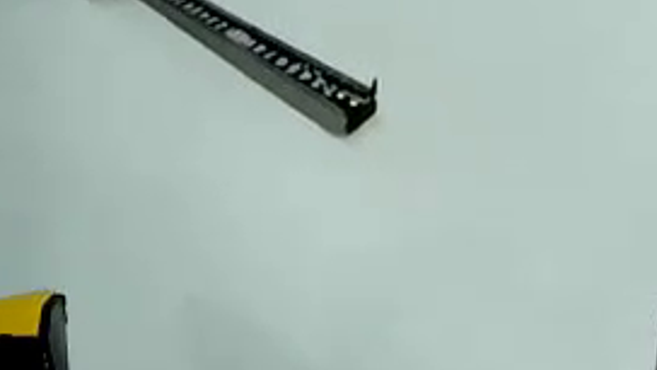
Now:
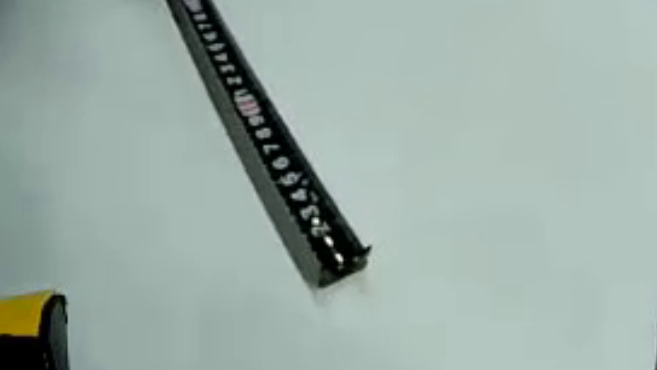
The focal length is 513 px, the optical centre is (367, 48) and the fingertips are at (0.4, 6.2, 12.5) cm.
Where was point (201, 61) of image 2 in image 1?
[189, 27]
